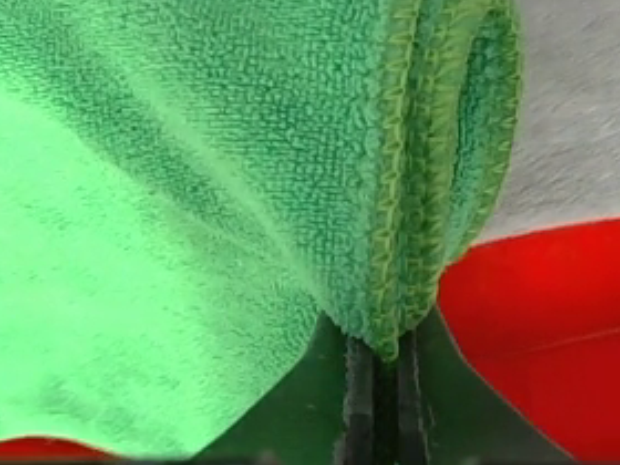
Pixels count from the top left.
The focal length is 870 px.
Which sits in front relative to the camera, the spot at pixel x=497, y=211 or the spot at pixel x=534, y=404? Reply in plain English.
Measured from the camera, the closer of the spot at pixel x=497, y=211 and the spot at pixel x=534, y=404 is the spot at pixel x=497, y=211.
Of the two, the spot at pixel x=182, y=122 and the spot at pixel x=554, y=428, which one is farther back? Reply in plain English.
Between the spot at pixel x=182, y=122 and the spot at pixel x=554, y=428, the greater distance from the camera belongs to the spot at pixel x=554, y=428.
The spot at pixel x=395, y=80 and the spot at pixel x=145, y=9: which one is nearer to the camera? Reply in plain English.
Between the spot at pixel x=395, y=80 and the spot at pixel x=145, y=9, the one closer to the camera is the spot at pixel x=395, y=80.
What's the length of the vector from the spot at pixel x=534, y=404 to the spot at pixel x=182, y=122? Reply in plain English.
The real-world distance between the spot at pixel x=534, y=404 and the spot at pixel x=182, y=122 is approximately 23.1 cm.
